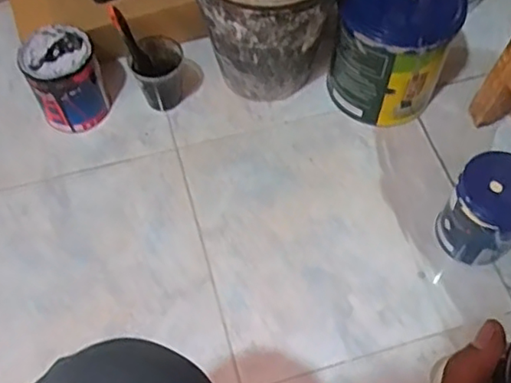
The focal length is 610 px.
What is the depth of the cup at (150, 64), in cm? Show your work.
Edge pixels: (115, 6), (155, 110)
Physical size: about 17.3 cm
Size in pixels = sqrt((155 - 115)^2 + (110 - 6)^2) = 111 px
Depth = focal length * physical size / size in pixels = 610 * 17.3 / 111 = 95.1 cm
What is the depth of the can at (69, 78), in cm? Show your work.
Edge pixels: (41, 27), (93, 128)
Physical size: about 17.6 cm
Size in pixels = sqrt((93 - 41)^2 + (128 - 27)^2) = 114 px
Depth = focal length * physical size / size in pixels = 610 * 17.6 / 114 = 94.2 cm
